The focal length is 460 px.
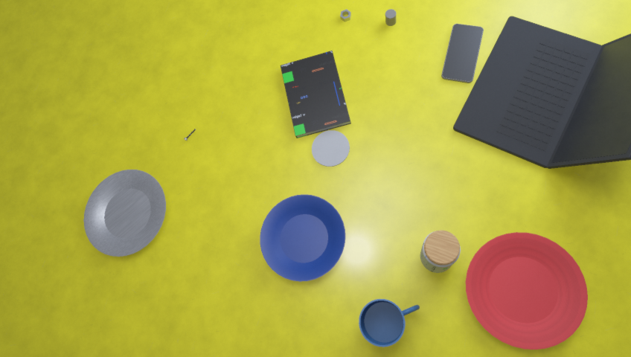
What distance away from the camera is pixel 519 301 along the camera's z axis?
953 millimetres

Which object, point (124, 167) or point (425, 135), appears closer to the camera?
point (425, 135)

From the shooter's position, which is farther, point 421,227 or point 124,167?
point 124,167

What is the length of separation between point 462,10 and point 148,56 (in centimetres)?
85.5

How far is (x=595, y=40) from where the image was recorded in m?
1.09

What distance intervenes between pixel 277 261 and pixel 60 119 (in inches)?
29.74

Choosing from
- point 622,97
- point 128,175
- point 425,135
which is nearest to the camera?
point 622,97

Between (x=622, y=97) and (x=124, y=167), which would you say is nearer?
(x=622, y=97)

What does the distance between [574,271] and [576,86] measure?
41.8 cm

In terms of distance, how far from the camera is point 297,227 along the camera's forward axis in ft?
3.54

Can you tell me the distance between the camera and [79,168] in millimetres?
1235

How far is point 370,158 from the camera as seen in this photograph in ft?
3.62

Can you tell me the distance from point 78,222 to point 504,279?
1032 mm

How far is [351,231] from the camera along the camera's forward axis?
105.9 cm

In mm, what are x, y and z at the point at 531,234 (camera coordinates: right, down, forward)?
(452, 117, 969)

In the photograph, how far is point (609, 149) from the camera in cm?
87.1

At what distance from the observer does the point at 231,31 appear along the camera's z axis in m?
1.28

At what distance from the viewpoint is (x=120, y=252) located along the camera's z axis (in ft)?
3.70

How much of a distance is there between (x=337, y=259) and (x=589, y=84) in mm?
684

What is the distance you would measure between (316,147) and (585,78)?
635mm

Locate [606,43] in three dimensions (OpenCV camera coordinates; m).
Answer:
(0.664, -0.308, 1.057)

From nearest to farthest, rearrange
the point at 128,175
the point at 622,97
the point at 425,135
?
the point at 622,97 < the point at 425,135 < the point at 128,175

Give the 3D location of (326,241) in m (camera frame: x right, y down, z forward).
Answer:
(0.025, 0.144, 1.059)
